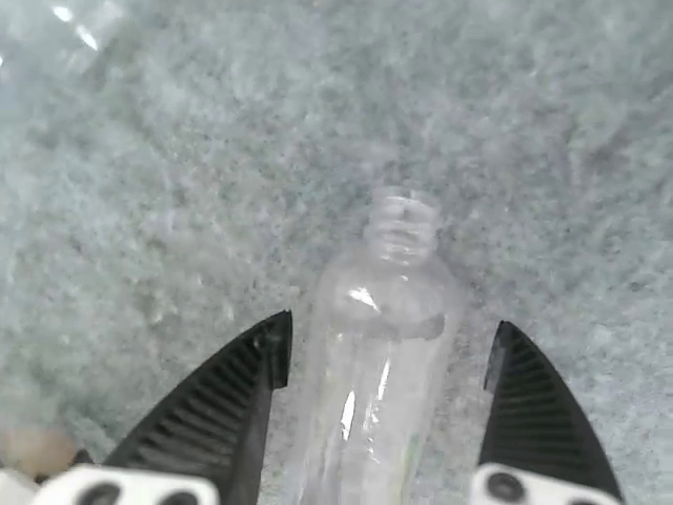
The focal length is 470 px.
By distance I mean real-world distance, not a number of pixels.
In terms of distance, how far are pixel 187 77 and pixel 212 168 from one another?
27 millimetres

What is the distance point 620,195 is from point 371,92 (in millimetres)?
88

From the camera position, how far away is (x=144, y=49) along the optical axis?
134 millimetres

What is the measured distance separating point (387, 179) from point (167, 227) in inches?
2.84

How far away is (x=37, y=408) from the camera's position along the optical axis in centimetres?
17.6

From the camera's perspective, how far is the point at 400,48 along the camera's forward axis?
13.6 centimetres

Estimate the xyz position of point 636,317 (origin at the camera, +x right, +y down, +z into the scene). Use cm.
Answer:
(10.6, 2.3, 17.3)

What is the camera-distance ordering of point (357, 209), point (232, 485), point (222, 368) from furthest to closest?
point (357, 209), point (222, 368), point (232, 485)

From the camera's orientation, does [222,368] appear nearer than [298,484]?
Yes

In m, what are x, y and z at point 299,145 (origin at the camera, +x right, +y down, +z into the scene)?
(-0.014, -0.033, 0.145)

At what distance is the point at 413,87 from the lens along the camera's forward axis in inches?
5.50

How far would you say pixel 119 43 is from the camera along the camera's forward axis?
0.13 metres

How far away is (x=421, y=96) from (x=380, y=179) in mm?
27

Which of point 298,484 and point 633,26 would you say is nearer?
point 633,26

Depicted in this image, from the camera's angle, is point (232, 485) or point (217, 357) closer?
point (232, 485)

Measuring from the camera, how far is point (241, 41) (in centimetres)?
13.4

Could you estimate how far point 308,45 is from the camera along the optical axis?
0.442 ft

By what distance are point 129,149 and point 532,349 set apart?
0.415 ft

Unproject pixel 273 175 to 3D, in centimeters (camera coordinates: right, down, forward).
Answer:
(-2.2, -2.4, 14.8)

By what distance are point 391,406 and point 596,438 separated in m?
0.10

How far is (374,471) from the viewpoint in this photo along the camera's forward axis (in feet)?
0.62

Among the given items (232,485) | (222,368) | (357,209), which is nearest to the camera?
(232,485)

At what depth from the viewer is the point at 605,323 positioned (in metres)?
0.17
